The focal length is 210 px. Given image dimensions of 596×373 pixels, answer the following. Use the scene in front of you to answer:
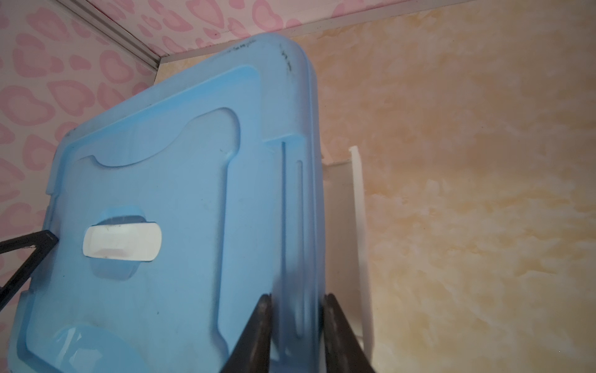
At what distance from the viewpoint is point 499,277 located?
0.191 metres

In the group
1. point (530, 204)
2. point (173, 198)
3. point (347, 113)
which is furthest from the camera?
point (347, 113)

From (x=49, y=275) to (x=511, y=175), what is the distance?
466 mm

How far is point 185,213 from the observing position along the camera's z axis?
14.0cm

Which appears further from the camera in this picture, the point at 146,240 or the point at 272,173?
the point at 146,240

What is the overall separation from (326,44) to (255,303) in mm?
350

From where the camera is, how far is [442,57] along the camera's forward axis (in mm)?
249

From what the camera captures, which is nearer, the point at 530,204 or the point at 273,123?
the point at 273,123

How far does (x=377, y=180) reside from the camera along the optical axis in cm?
25.7

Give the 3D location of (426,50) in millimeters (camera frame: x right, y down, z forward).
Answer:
(161, -159, 259)

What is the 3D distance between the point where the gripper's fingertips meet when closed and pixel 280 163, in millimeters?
62

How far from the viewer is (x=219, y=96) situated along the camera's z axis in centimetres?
14.4

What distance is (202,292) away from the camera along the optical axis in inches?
4.87

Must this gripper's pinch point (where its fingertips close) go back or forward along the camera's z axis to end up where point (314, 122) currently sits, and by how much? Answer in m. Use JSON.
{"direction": "forward", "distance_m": 0.018}

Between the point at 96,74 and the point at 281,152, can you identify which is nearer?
the point at 281,152

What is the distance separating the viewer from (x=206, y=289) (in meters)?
0.123

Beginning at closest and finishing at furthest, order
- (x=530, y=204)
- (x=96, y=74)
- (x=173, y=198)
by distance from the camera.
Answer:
1. (x=173, y=198)
2. (x=530, y=204)
3. (x=96, y=74)

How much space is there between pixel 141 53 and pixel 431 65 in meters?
0.684

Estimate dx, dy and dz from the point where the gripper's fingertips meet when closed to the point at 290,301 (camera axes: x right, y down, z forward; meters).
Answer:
(-0.001, -0.005, -0.005)

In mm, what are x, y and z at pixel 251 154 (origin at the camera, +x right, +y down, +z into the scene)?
(-27, -18, 124)

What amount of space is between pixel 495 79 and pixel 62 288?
47.2 cm

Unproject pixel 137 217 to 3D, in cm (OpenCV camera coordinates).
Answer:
(-12.5, 2.3, 16.4)

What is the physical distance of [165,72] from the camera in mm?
530

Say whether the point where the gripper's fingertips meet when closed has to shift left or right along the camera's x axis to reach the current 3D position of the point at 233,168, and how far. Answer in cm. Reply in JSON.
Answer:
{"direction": "left", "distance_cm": 3.7}

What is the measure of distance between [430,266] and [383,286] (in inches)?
2.04

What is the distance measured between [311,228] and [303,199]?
0.50 inches

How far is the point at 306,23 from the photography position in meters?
0.375
